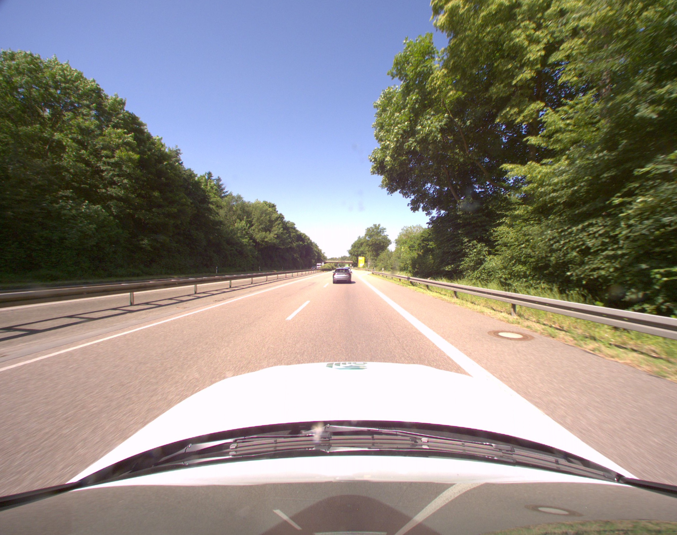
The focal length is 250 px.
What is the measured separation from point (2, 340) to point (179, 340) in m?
3.64

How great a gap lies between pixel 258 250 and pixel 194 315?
66.6m

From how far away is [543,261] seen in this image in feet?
26.2

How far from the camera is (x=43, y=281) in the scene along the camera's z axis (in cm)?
1891

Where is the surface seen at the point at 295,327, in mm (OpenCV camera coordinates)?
(-1248, 1566, 6546)

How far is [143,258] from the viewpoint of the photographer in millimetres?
29702

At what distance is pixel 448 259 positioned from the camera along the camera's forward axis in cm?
1717

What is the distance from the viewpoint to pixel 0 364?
163 inches

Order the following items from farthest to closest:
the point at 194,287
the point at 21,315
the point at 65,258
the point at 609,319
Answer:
1. the point at 65,258
2. the point at 194,287
3. the point at 21,315
4. the point at 609,319

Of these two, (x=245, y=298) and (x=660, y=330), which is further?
(x=245, y=298)

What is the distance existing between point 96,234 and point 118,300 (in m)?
18.9

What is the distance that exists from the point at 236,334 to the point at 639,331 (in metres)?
7.56

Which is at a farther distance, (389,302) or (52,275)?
(52,275)

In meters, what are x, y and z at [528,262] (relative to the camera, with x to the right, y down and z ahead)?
(6.56, -0.13, 8.98)

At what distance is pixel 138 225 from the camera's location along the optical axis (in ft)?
117

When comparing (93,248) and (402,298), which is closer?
(402,298)

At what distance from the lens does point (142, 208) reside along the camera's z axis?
94.5 feet

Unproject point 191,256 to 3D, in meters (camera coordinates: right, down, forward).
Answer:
(-23.03, -1.43, 38.37)

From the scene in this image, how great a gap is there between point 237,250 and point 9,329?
49711mm

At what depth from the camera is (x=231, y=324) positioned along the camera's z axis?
23.0ft

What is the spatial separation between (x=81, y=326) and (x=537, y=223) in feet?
46.5

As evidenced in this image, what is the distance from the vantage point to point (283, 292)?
606 inches

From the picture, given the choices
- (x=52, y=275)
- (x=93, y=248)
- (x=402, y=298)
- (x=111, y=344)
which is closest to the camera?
(x=111, y=344)
